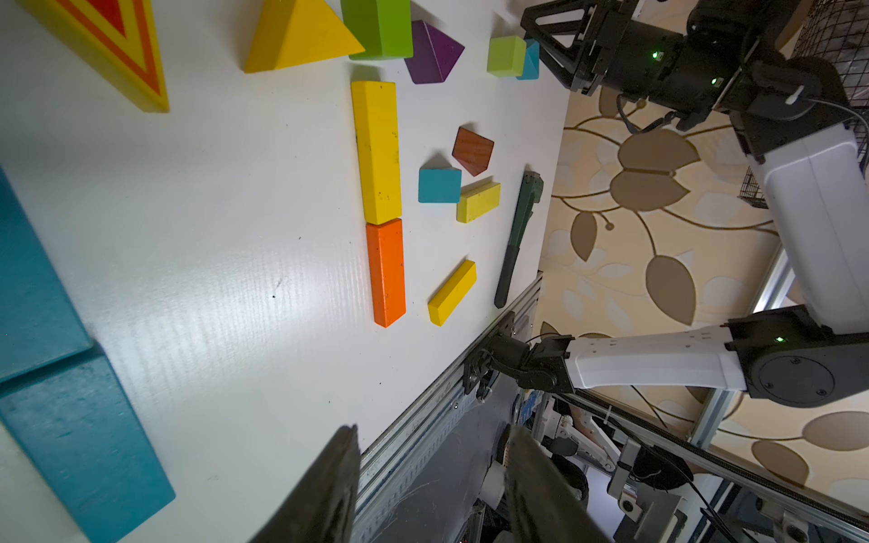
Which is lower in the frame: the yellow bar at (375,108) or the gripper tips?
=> In the frame, the gripper tips appear lower than the yellow bar at (375,108).
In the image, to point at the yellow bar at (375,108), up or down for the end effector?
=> I'd say up.
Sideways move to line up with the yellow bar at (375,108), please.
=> 1.5 in to the left, roughly.
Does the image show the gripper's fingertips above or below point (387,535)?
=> In the image, the gripper's fingertips are above point (387,535).
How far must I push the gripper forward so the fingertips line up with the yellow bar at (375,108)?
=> About 6.6 in, forward only.
